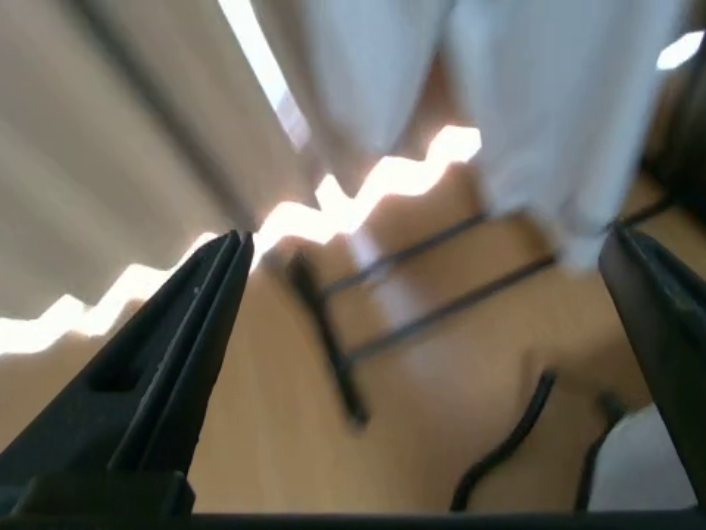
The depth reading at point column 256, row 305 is 1040 mm.
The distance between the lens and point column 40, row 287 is 1092 mm.
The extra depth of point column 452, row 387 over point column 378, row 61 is 174 mm.
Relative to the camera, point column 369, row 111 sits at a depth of 742 mm.
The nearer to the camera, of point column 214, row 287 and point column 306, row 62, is point column 214, row 287.
